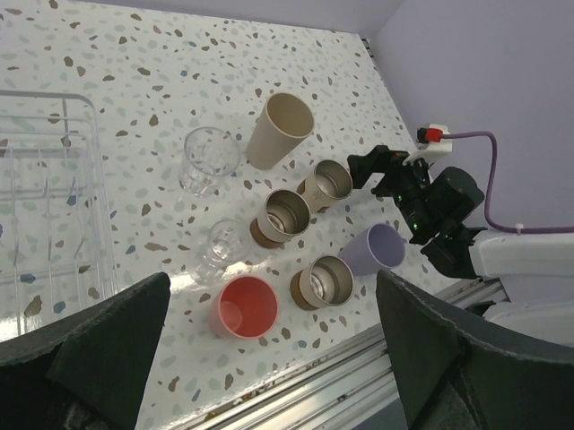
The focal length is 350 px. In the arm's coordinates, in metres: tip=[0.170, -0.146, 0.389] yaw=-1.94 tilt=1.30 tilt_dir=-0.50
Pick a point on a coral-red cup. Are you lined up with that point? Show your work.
Coral-red cup: at (245, 306)
Where the gripper would land if lowered vertically: (160, 345)
Gap right in the image ~ 0.107 m
Gap up in the image ~ 0.054 m
Image right, in the arm's axes = (cos(yaw), sin(yaw)) = (cos(-1.94), sin(-1.94)) = (-0.361, -0.933)
Image up, in the arm's axes = (-sin(yaw), cos(yaw)) = (0.933, -0.361)
Move = gap right * image right + gap up * image up = 0.107 * (-0.361, -0.933) + 0.054 * (0.933, -0.361) = (0.012, -0.119) m
New position = tip + move = (0.170, -0.146) + (0.012, -0.119) = (0.182, -0.265) m
Length of the move = sqrt(0.012**2 + (-0.119)**2) = 0.120 m
Lined up (within 0.02 m)? 0.120 >= 0.02, so no
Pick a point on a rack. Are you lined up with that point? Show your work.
Rack: at (54, 206)
Where the gripper would land if lowered vertically: (160, 345)
Gap right in the image ~ -0.161 m
Gap up in the image ~ 0.170 m
Image right, in the arm's axes = (cos(yaw), sin(yaw)) = (cos(-1.94), sin(-1.94)) = (-0.361, -0.933)
Image up, in the arm's axes = (-sin(yaw), cos(yaw)) = (0.933, -0.361)
Move = gap right * image right + gap up * image up = -0.161 * (-0.361, -0.933) + 0.170 * (0.933, -0.361) = (0.217, 0.089) m
New position = tip + move = (0.170, -0.146) + (0.217, 0.089) = (0.387, -0.057) m
Length of the move = sqrt(0.217**2 + 0.089**2) = 0.235 m
Lined up (within 0.02 m)? 0.235 >= 0.02, so no
